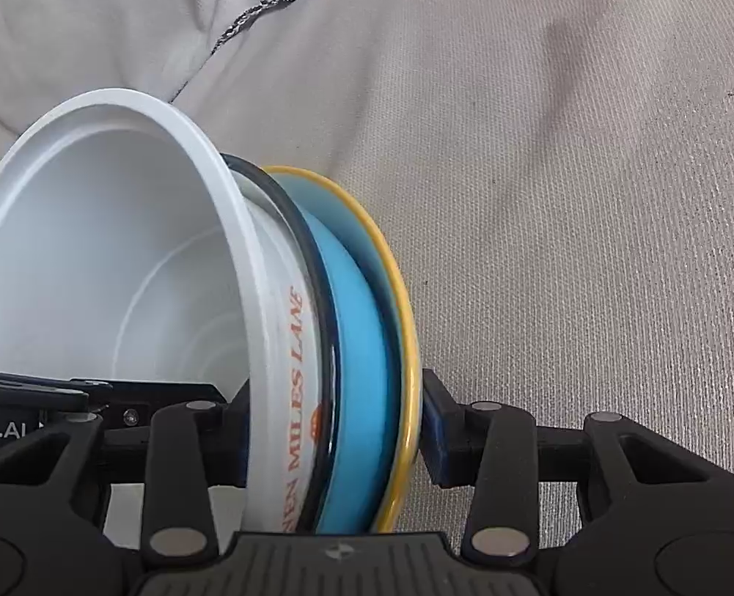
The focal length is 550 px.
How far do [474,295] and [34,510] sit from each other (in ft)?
0.491

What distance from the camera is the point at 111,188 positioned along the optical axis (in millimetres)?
138

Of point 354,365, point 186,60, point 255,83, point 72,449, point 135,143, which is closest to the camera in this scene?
point 72,449

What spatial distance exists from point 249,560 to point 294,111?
11.20 inches

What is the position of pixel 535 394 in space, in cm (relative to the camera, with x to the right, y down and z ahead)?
(5.0, 2.9, 15.5)

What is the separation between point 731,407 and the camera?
0.381 feet

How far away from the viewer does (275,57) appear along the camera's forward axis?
353mm

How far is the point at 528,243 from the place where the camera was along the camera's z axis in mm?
174

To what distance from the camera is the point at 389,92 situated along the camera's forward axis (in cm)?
24.9

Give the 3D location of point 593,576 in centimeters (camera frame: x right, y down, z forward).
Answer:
(2.5, 3.2, 5.2)

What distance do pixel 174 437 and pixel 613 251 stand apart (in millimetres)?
132

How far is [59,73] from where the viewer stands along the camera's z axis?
48.7 cm

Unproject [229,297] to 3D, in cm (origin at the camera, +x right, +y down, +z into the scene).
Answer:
(-4.0, 0.0, 15.5)

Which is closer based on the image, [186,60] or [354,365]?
[354,365]

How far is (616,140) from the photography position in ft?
0.536

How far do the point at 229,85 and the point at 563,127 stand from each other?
293mm

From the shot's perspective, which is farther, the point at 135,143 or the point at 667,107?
the point at 667,107

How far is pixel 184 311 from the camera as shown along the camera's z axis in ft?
0.527

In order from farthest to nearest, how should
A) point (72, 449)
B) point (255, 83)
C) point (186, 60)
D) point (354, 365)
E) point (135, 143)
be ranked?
1. point (186, 60)
2. point (255, 83)
3. point (135, 143)
4. point (354, 365)
5. point (72, 449)

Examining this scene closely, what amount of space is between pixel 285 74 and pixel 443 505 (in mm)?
280

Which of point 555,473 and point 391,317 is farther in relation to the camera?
point 391,317

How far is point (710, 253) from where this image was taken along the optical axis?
0.433ft

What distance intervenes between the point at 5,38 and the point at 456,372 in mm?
575
